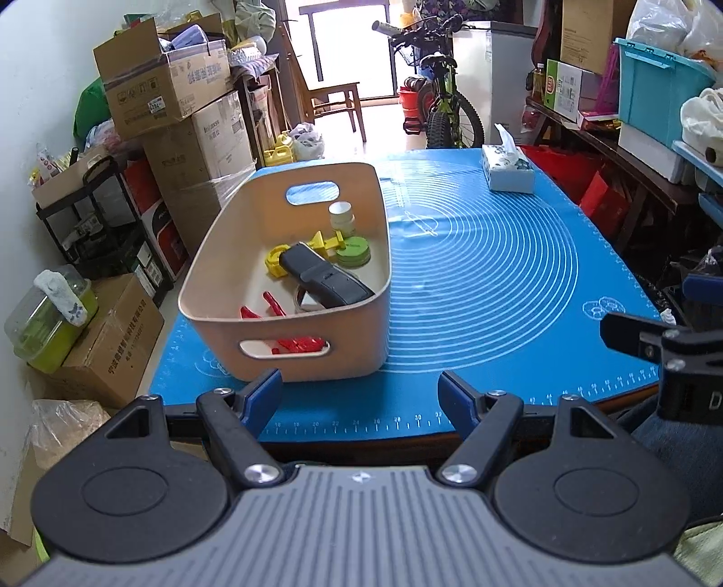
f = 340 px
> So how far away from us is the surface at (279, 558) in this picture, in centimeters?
Approximately 3.7 centimeters.
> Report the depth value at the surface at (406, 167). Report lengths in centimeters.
Approximately 70.3 centimeters.
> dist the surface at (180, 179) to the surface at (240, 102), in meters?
Approximately 0.485 meters.
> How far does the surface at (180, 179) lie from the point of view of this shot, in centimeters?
Approximately 102.5 centimeters.
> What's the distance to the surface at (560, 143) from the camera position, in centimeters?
Approximately 121.0 centimeters.
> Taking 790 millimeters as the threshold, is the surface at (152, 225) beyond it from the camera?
Yes.
